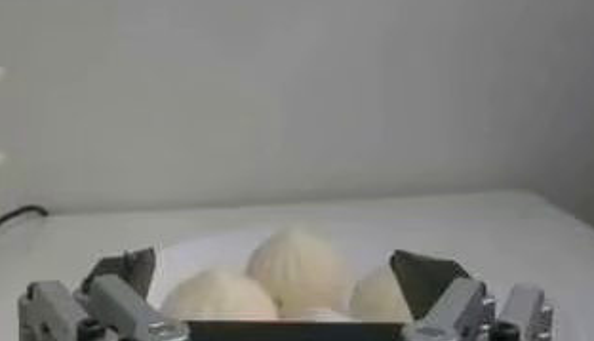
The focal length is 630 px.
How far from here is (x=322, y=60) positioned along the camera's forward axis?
2.230 feet

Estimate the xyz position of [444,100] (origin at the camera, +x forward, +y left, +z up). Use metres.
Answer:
(0.711, -0.162, 0.079)

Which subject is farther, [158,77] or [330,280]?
[158,77]

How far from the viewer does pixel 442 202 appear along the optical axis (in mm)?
689

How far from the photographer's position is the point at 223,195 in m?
0.70

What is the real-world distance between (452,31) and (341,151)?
177 millimetres

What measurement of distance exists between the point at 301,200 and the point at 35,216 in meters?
0.30

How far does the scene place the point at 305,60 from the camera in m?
0.68

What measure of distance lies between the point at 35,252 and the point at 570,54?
60.5 cm

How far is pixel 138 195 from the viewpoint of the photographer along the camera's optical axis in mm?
691

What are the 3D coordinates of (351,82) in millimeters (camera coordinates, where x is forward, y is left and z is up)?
(691, -58, 96)

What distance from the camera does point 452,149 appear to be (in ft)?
2.39

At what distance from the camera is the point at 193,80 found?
666 millimetres

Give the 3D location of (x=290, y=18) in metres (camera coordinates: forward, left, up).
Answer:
(0.663, 0.008, 0.162)

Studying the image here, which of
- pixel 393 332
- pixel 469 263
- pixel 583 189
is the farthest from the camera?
pixel 583 189

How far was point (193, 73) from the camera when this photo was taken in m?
0.66

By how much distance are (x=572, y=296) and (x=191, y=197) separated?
38.6 centimetres

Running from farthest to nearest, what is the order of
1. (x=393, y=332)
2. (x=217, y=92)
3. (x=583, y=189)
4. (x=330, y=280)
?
(x=583, y=189) > (x=217, y=92) > (x=330, y=280) > (x=393, y=332)

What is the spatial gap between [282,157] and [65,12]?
0.916 feet

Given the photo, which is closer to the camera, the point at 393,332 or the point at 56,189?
the point at 393,332

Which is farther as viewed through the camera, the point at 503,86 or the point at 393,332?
the point at 503,86

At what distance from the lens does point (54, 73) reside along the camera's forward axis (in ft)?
2.12

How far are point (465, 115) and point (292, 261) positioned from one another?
1.231 ft
